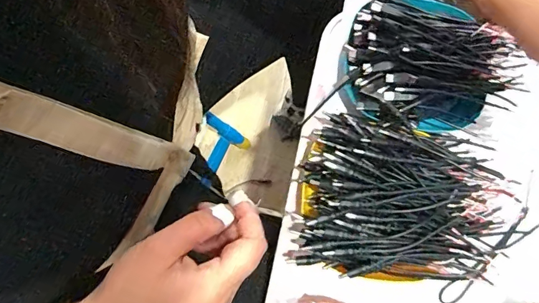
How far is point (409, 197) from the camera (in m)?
0.345
